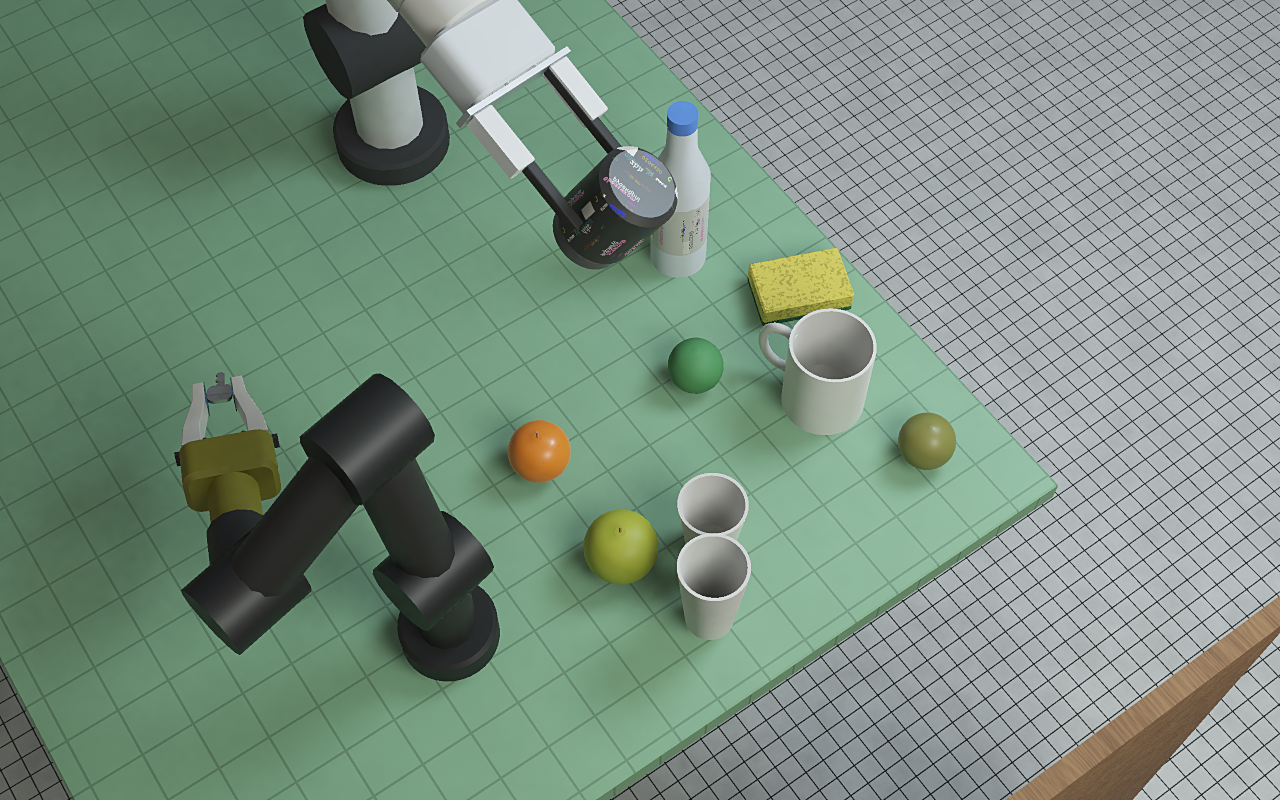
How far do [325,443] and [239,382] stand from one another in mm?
334

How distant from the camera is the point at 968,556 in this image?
7.508 ft

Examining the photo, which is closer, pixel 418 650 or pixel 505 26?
pixel 505 26

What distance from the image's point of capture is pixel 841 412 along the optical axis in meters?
1.591

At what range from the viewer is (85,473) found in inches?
63.20

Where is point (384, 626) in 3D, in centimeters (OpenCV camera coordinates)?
(-24.1, 21.3, 152.2)

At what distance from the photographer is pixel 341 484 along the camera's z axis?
1242 millimetres

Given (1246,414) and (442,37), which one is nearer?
(442,37)

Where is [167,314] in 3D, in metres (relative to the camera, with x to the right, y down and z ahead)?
(-0.498, -0.090, 1.702)

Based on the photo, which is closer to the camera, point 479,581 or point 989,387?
point 479,581

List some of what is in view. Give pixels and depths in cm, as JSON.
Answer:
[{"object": "mug", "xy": [827, 357], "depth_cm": 165.2}, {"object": "sponge", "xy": [799, 286], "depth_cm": 168.5}]

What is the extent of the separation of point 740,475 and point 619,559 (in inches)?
6.97

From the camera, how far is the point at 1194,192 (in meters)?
2.618

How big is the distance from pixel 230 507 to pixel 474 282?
0.452m

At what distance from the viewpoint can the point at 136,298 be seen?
1712 millimetres

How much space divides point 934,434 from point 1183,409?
0.998m

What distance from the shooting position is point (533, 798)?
143.8cm

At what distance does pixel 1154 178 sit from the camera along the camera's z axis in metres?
2.632
